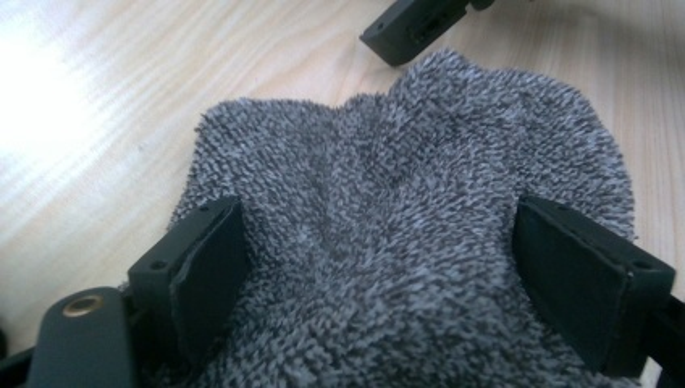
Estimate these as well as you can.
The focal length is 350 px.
Estimate how far from the lens pixel [401, 36] is.
about 14.6 cm
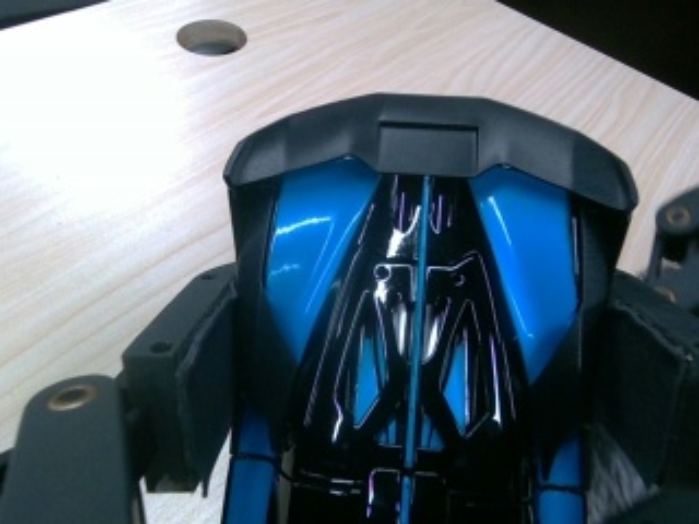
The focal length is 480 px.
Estimate how far from the lens pixel [590, 276] is.
about 7.6 cm
